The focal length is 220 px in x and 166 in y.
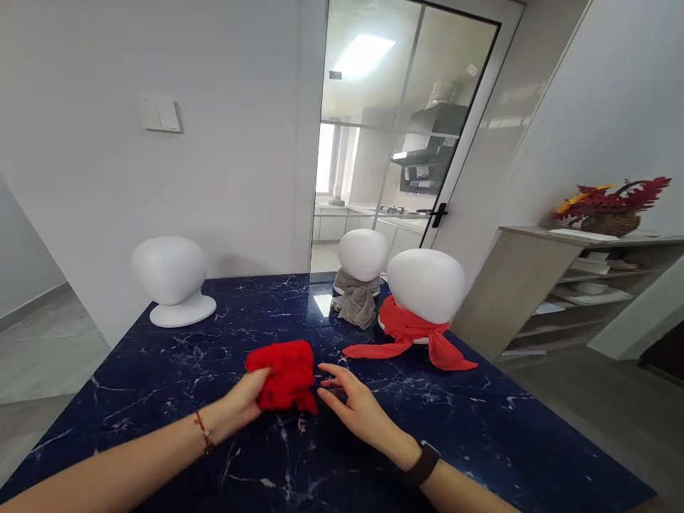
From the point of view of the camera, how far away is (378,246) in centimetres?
69.9

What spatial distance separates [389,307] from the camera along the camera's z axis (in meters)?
0.597

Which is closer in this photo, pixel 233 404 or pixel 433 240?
pixel 233 404

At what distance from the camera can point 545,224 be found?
4.311 ft

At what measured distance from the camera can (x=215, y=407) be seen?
0.271m

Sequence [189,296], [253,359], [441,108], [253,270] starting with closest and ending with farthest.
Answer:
1. [253,359]
2. [189,296]
3. [253,270]
4. [441,108]

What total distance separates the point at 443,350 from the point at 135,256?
0.734 m

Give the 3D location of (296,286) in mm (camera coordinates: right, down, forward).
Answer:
(-166, 141, 784)

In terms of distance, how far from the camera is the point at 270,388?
1.073 feet

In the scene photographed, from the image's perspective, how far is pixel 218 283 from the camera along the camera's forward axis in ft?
2.522

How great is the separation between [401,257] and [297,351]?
349 millimetres

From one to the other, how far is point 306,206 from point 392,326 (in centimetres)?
56.2

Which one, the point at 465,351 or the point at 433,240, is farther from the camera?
the point at 433,240

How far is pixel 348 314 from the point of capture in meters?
0.632

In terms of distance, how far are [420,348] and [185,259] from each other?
62.9 centimetres

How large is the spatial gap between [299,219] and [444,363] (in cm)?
67.1

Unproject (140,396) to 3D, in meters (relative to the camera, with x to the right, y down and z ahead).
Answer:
(-0.362, 0.333, 0.350)

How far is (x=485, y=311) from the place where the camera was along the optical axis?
1.347 meters

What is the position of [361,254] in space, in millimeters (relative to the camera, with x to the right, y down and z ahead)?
(56, -10, 684)

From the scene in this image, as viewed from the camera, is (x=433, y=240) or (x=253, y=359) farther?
(x=433, y=240)

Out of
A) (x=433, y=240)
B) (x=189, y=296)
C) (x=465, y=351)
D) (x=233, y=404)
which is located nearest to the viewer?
(x=233, y=404)

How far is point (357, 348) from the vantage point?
50.7 centimetres

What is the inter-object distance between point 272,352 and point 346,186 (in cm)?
322.7
